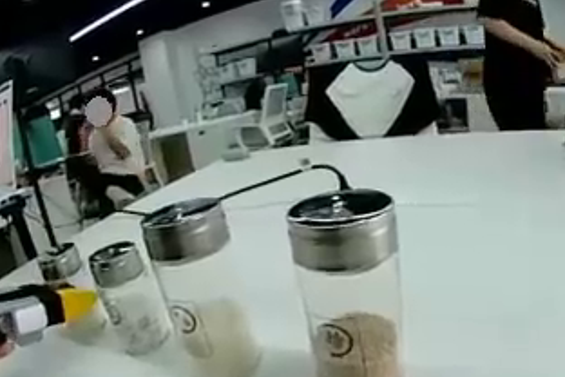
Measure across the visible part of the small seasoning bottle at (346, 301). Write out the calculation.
Actual size: about 4.7 cm
Edges: (305, 307), (398, 295)
Size in the image = sqrt((398 - 305)^2 + (307 - 295)^2) = 94 px
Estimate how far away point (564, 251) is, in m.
0.317
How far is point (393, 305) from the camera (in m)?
0.187
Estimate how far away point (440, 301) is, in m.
0.293
